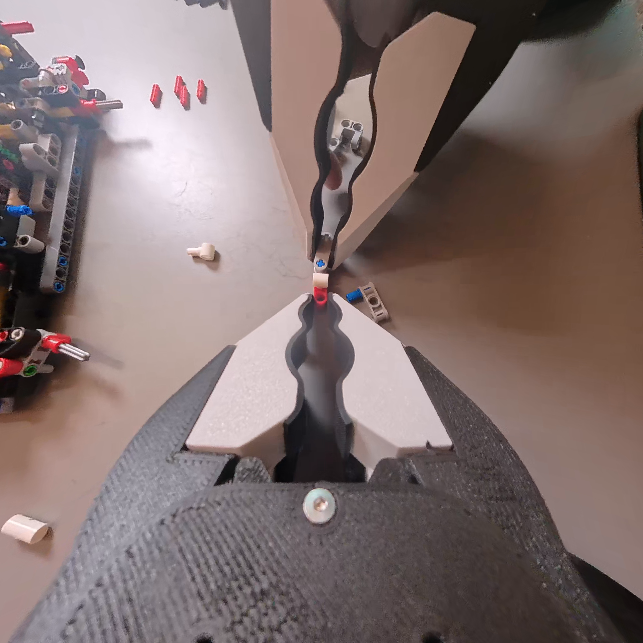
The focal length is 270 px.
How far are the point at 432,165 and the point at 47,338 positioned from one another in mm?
241

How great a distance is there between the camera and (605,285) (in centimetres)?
15.1

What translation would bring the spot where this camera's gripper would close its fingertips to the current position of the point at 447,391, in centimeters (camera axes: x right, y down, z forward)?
(3.7, 3.5, -7.4)

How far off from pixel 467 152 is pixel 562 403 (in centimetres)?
15.9

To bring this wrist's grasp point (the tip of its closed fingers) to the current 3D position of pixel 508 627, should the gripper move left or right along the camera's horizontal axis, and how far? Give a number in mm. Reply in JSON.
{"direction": "right", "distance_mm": 26}

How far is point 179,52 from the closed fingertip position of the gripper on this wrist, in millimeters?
227

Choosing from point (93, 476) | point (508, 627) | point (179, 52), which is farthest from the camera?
point (179, 52)

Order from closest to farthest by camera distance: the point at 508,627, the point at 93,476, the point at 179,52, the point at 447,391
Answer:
the point at 508,627 → the point at 447,391 → the point at 93,476 → the point at 179,52

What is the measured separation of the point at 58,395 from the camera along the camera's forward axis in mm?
149

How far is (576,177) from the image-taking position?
6.62 inches

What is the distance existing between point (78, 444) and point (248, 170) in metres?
0.187

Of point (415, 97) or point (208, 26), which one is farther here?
point (208, 26)

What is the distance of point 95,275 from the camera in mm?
166

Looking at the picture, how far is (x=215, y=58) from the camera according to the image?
0.204 m

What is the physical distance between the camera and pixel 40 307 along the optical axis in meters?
0.152

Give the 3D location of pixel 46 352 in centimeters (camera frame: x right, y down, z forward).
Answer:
(-14.4, 1.6, 14.1)

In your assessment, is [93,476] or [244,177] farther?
[244,177]

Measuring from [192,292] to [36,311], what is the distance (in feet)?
0.273

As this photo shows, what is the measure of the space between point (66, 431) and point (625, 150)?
0.370 m

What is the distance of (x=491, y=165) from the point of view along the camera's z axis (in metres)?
0.173

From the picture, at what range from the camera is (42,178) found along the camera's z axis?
16.9 cm

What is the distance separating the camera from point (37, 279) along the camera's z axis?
15.6 centimetres

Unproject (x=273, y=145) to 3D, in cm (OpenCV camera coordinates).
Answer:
(-2.0, -7.4, 11.4)

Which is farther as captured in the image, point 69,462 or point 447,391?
point 69,462

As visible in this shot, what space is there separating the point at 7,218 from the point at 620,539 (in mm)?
347

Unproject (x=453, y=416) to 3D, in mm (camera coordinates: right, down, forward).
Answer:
(35, 25, 72)

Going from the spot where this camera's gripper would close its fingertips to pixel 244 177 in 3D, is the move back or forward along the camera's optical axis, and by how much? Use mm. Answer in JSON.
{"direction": "forward", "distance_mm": 26}
